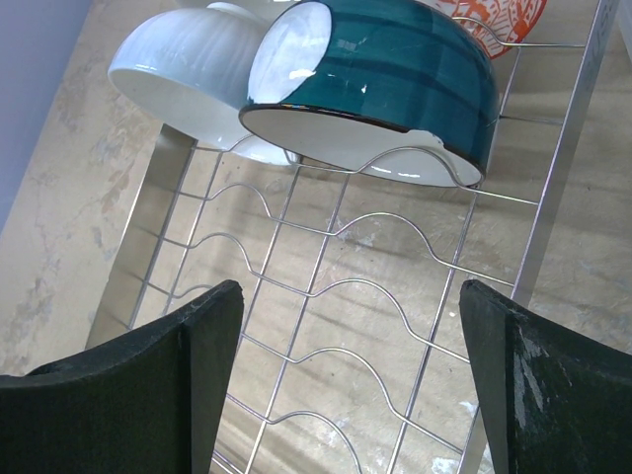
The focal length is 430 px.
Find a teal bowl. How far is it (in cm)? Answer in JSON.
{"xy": [372, 81], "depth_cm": 14.8}
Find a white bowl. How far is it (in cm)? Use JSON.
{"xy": [180, 68], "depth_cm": 22.1}
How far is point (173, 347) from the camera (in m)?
0.093
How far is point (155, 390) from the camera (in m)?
0.086
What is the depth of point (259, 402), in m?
0.314
